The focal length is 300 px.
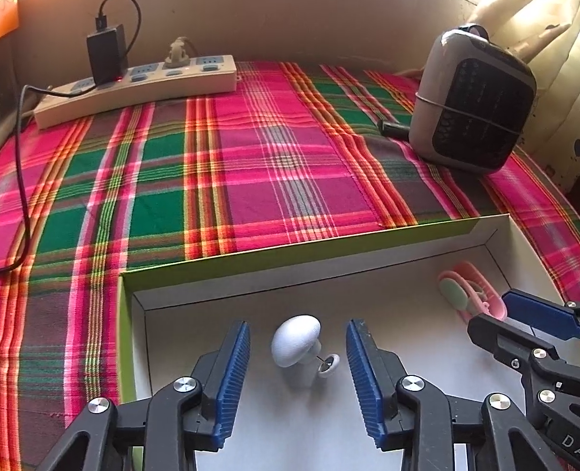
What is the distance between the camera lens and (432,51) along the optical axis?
0.198 metres

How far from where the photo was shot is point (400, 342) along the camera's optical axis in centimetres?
14.2

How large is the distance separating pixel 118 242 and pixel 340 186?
6.22 inches

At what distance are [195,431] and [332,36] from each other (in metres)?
0.519

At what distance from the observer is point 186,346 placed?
0.423 feet

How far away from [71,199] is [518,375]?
0.334 meters

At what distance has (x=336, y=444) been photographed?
0.107 m

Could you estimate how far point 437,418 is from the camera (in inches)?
2.30

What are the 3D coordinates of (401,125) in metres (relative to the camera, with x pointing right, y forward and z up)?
(0.115, 0.282, 0.116)

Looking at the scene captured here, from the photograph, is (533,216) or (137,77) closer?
(533,216)

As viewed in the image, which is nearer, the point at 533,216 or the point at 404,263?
the point at 404,263

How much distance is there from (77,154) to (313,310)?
9.77 inches

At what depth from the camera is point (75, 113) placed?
0.254 meters

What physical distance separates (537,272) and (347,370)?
5.74 inches

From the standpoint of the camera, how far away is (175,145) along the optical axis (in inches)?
8.99

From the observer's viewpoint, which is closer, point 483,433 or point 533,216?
point 483,433

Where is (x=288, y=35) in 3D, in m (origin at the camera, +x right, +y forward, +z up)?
(-0.004, 0.396, 0.318)

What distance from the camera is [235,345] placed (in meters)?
0.099

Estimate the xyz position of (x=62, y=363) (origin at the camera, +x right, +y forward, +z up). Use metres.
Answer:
(-0.120, 0.111, -0.065)

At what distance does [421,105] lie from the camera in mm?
225

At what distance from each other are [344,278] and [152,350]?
0.108m

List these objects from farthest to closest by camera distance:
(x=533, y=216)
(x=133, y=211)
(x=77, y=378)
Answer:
(x=533, y=216) → (x=133, y=211) → (x=77, y=378)

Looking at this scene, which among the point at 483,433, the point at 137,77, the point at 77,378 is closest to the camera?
the point at 483,433
